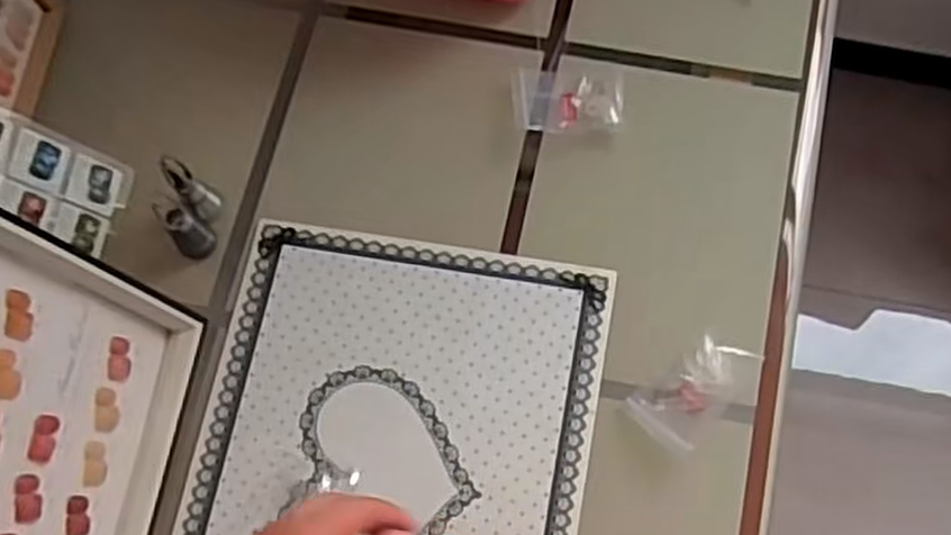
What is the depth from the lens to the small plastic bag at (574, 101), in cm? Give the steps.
Edge pixels: (513, 101), (623, 101)
Actual size across the line of sight ≈ 9.3 cm
Size in the image = 623 − 513 = 110 px
Focal length ≈ 870 px
Depth = focal length × actual size / size in the image = 870 × 9.3 / 110 = 73.6 cm
